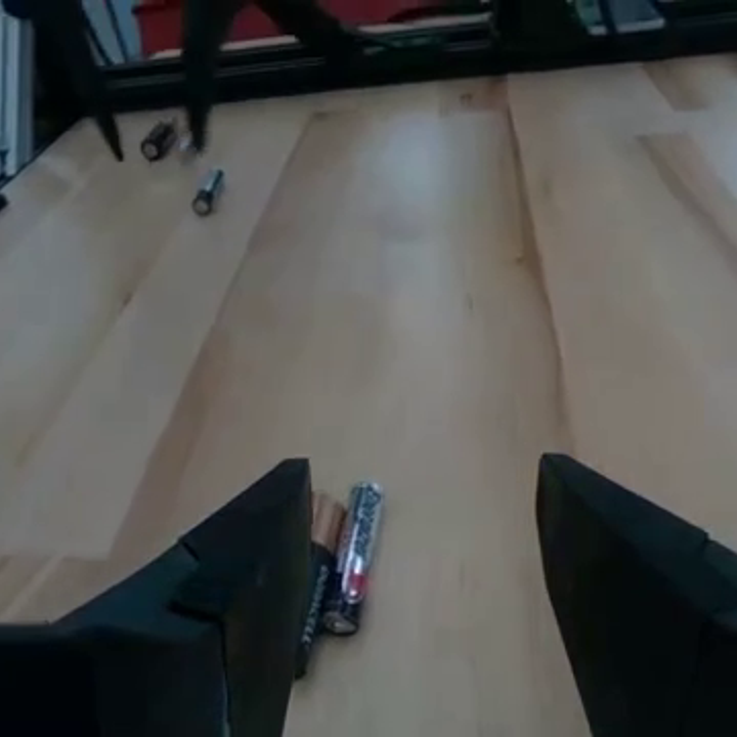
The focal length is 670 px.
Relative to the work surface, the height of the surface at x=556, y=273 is 0.0 centimeters.
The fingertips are 7.1 centimeters off the work surface.
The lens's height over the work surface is 15.7 centimeters.
